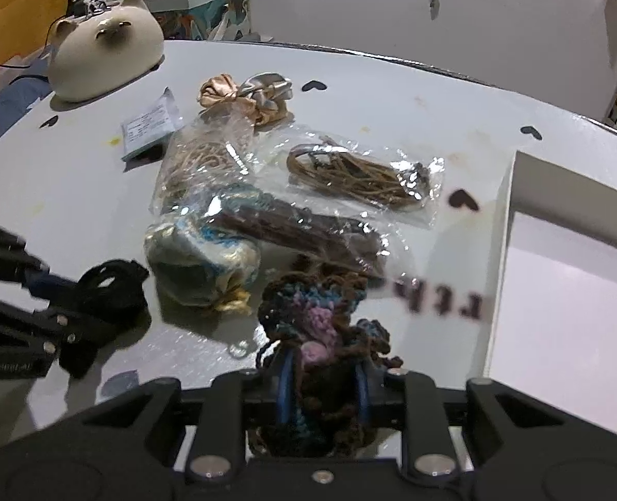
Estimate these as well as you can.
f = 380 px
**Distance from camera to pixel (102, 237): does it exceed 10 centimeters?**
yes

**How far away does pixel (599, 343) sit from the point where this was shot?**
~21.3 centimeters

**Which is the more faraway one, pixel (202, 105) or pixel (445, 437)?**
pixel (202, 105)

**I need to know: is pixel (383, 416) over 5.9 centimeters from the camera?**
yes

**Give the depth of pixel (436, 19) relative to the camera.**
~89.4 centimeters

**What's the camera's distance to pixel (118, 167)?**
~34.2 centimeters

**Determine the distance from pixel (118, 167) to pixel (436, 19).**
~96.0 centimeters

**Now find how far pixel (383, 416) is from pixel (102, 237).**
~27.9 centimeters

